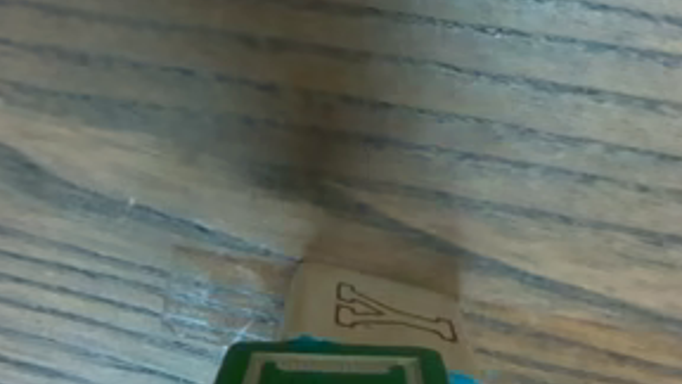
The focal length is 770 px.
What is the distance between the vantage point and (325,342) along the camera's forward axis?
0.104 metres

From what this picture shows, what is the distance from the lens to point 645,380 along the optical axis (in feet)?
0.467

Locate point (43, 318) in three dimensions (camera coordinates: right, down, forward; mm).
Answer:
(-54, 23, 141)

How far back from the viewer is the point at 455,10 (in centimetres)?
12.5

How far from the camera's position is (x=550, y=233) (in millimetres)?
135

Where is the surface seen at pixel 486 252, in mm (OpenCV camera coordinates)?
(26, 11, 136)

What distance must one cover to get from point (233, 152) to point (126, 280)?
3.1cm

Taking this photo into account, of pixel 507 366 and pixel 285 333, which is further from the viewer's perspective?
pixel 507 366

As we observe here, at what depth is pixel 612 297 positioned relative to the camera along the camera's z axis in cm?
13.8

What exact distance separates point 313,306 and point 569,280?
49 millimetres

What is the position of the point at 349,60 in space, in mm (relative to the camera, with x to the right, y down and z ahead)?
(1, -22, 128)

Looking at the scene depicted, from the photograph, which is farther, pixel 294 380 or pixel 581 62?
pixel 581 62

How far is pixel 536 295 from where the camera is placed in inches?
5.44

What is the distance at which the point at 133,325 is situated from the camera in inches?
5.55

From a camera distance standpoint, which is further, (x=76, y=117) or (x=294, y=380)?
(x=76, y=117)

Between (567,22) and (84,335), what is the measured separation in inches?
4.00

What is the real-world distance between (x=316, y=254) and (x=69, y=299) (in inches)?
1.80

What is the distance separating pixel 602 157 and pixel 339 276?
50 millimetres

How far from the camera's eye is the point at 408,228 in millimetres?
135

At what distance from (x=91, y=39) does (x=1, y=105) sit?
0.065ft

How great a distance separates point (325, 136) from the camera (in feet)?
0.431
